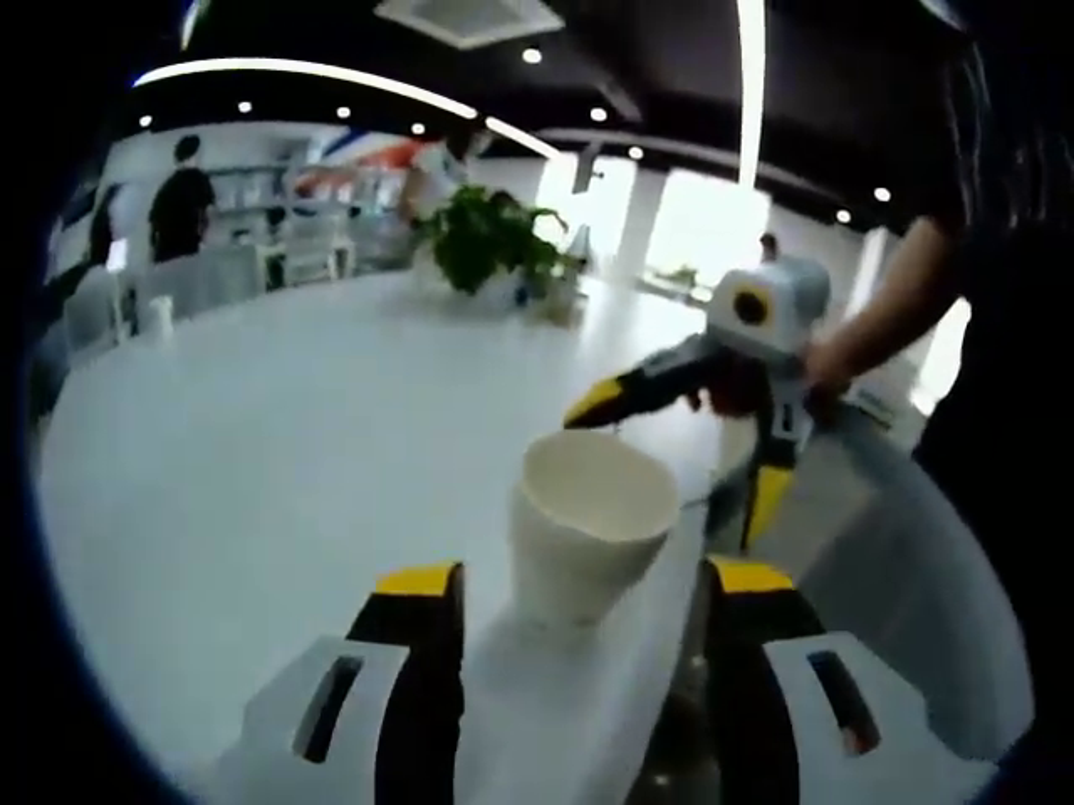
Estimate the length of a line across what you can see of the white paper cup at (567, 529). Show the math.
Real size ≈ 6.6 cm
Endpoints: (510, 529), (670, 529)
Size in the image = 670 - 510 = 160 px
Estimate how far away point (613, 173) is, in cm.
465.4
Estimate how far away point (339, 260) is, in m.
2.202
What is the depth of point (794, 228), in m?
4.036
